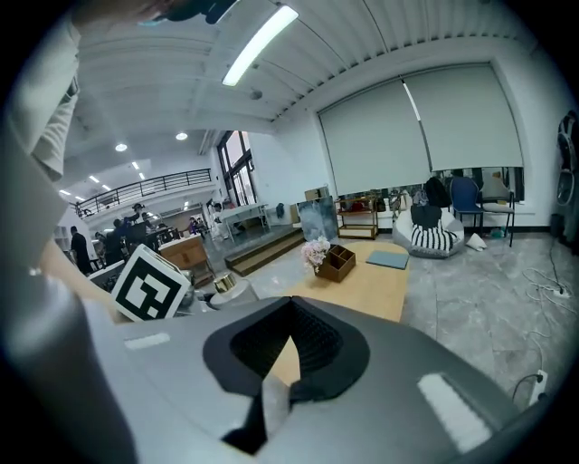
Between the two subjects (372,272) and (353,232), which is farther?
(353,232)

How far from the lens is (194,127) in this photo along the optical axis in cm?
173.5

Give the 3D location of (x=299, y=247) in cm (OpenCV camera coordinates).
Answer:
(15.6, 31.9, 242.6)

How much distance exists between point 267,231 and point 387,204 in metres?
2.562

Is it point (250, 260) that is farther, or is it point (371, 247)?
point (250, 260)

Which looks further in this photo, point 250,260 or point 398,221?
point 250,260

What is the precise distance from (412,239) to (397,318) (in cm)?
134.6

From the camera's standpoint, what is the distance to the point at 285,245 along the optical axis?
7.972 feet

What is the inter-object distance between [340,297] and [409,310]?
712mm

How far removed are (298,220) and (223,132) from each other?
17.176ft

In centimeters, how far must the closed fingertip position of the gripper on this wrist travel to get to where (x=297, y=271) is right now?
164.5

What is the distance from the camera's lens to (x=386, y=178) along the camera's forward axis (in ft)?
6.075

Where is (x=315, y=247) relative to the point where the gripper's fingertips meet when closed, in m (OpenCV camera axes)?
(0.118, 0.029, 0.515)

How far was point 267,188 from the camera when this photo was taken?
12.437ft

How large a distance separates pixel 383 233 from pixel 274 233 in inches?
84.06

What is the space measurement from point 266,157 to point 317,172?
1.679 meters

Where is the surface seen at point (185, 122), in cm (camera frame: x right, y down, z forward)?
(-174.5, -176.2, 155.8)

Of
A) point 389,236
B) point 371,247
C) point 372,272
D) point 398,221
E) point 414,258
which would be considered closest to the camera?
point 372,272

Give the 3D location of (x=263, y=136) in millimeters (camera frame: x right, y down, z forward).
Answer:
(-723, -2461, 3156)

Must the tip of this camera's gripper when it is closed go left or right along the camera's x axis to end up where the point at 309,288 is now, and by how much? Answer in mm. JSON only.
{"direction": "right", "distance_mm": 96}

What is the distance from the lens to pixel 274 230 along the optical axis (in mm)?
3205

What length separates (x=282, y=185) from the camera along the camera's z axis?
331.7 cm

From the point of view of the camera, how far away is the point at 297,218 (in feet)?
10.778

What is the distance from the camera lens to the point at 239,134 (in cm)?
424.5

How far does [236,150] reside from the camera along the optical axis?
4700 millimetres

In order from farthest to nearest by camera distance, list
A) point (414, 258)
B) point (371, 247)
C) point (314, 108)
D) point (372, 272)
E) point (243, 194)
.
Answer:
point (243, 194), point (314, 108), point (414, 258), point (371, 247), point (372, 272)

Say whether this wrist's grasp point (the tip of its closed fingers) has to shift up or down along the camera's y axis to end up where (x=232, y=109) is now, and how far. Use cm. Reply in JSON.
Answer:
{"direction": "up", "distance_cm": 225.7}
